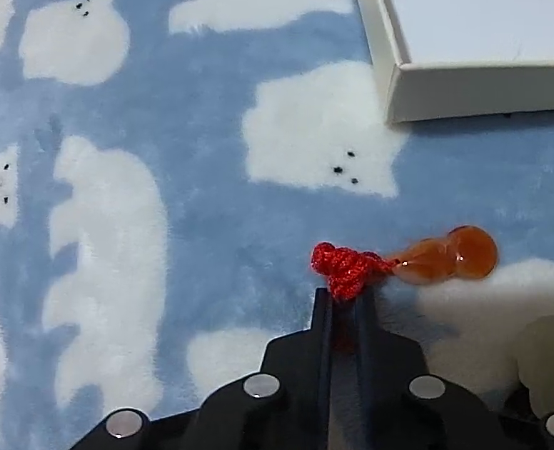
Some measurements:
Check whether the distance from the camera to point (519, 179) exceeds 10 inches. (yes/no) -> no
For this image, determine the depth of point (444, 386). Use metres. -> Approximately 0.077 metres.
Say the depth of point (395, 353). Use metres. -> It's about 0.092 metres away.
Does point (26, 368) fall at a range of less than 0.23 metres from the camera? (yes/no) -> yes
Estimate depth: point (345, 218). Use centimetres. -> The depth is 13.7 centimetres.
